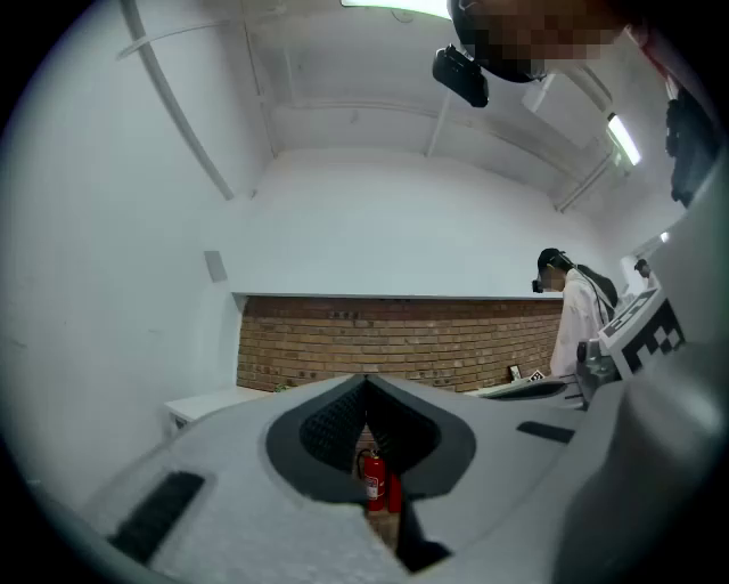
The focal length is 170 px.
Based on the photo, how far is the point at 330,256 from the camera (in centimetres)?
116.1

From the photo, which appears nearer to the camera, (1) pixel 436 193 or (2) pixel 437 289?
(2) pixel 437 289

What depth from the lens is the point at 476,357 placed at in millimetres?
1100

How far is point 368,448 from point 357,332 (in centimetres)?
79.6

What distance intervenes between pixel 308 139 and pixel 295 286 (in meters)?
1.79

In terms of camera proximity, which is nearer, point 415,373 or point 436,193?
point 415,373

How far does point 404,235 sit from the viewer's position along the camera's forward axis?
4.074 ft

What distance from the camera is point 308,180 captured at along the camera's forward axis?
1.43 metres

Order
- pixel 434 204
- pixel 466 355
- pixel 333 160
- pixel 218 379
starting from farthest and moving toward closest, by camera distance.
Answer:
pixel 333 160
pixel 434 204
pixel 466 355
pixel 218 379

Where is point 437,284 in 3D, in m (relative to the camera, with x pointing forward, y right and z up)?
(1.121, 0.489, 0.035)

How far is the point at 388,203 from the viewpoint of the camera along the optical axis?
4.427ft

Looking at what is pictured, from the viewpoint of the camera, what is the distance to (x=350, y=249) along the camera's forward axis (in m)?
1.18

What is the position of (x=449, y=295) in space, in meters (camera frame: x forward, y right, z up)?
(1.101, 0.565, -0.043)

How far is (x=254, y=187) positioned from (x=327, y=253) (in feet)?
3.71

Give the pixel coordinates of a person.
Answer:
(574, 314)

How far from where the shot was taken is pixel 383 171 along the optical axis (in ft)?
4.94

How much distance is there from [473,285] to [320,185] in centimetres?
153.6

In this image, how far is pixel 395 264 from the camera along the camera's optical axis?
1.16 m
